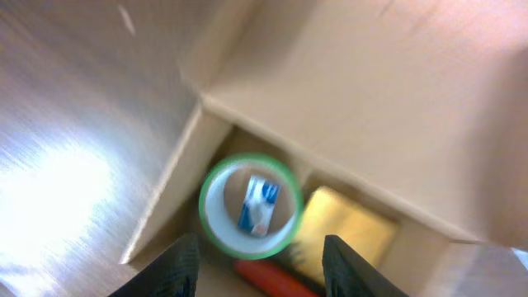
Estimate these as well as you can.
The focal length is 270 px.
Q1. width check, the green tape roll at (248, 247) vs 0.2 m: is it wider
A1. no

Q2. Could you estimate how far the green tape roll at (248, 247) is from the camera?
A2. That's 0.235 m.

